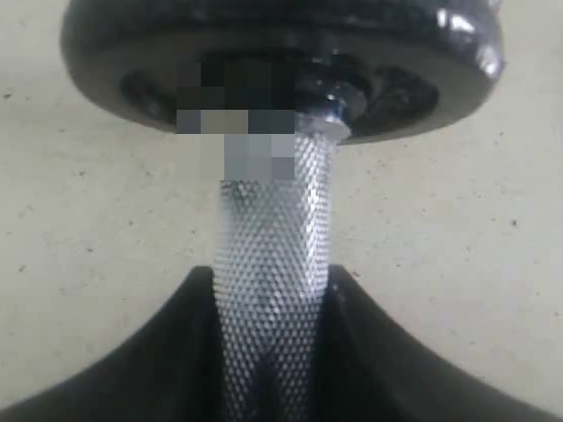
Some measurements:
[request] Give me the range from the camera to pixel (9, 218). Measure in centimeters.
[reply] 15.9 centimeters
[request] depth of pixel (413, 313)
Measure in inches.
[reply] 7.5 inches
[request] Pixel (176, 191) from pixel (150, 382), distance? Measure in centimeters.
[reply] 11.0 centimeters
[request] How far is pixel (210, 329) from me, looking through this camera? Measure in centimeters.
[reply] 9.8 centimeters
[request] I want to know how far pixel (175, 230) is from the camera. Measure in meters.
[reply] 0.173 meters
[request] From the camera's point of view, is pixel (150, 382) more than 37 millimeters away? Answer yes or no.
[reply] yes
